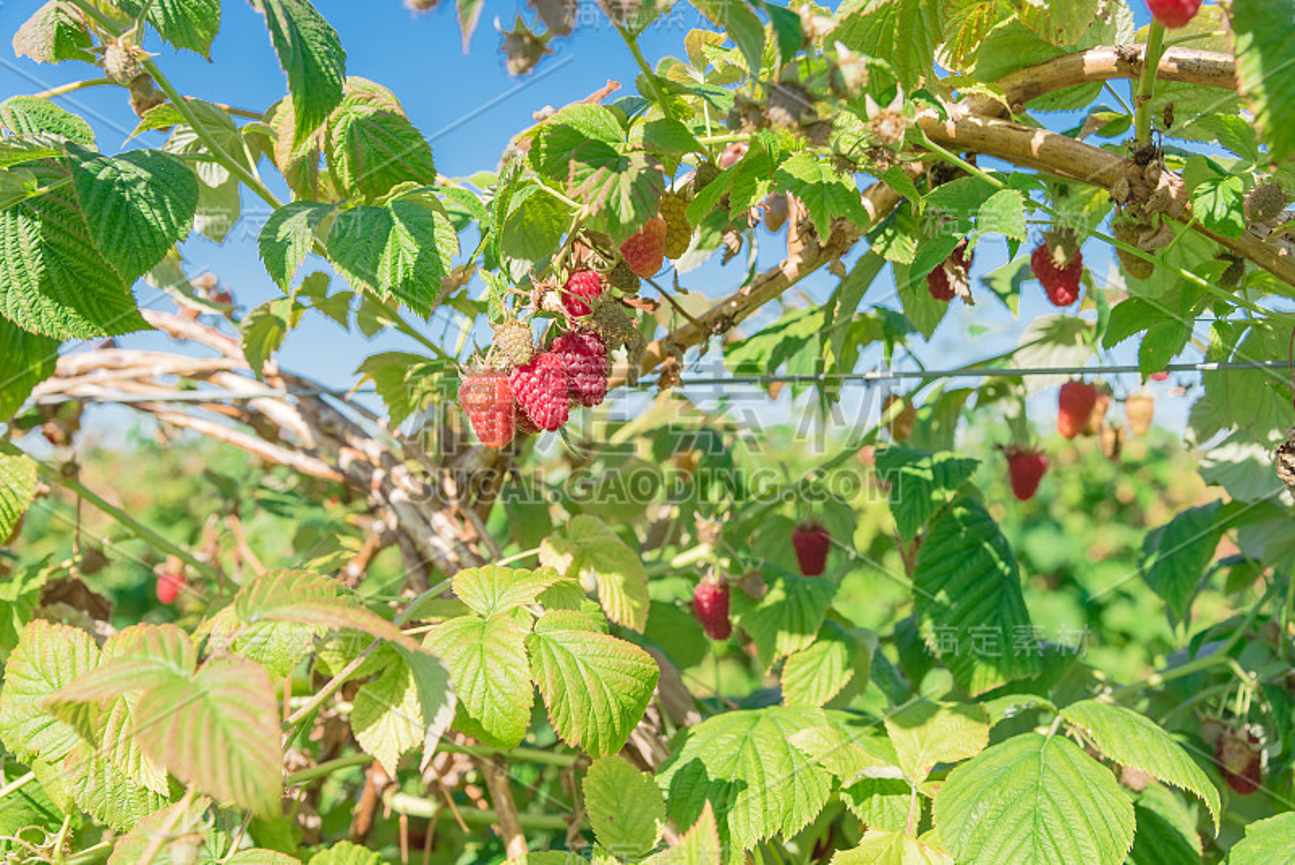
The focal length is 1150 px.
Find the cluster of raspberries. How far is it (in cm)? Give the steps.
Location: (539, 373)
Edge pixels: (478, 438), (606, 285)
Size in pixels = √((606 - 478)² + (438 - 285)²) = 199 px
Actual size ≈ 6.2 cm
Distance from the camera = focal length · actual size / size in pixels = 1150 · 6.2 / 199 = 35.8 cm
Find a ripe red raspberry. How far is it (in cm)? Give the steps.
Location: (488, 407)
Edge pixels: (478, 371), (501, 446)
Size in pixels = √((501 - 478)² + (446 - 371)²) = 78 px
Actual size ≈ 2.5 cm
Distance from the camera = focal length · actual size / size in pixels = 1150 · 2.5 / 78 = 36.9 cm
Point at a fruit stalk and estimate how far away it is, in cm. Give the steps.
Location: (1148, 85)
Edge pixels: (1138, 143), (1158, 21)
Size in pixels = √((1158 - 1138)² + (143 - 21)²) = 124 px
Actual size ≈ 3.9 cm
Distance from the camera = focal length · actual size / size in pixels = 1150 · 3.9 / 124 = 36.2 cm
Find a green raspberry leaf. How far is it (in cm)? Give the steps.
Location: (747, 775)
Edge pixels: (658, 783), (824, 770)
Size in pixels = √((824 - 658)² + (783 - 770)²) = 167 px
Actual size ≈ 5.6 cm
Distance from the camera = focal length · actual size / size in pixels = 1150 · 5.6 / 167 = 38.6 cm
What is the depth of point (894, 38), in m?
0.36
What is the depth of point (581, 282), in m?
0.37
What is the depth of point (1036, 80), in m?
0.42
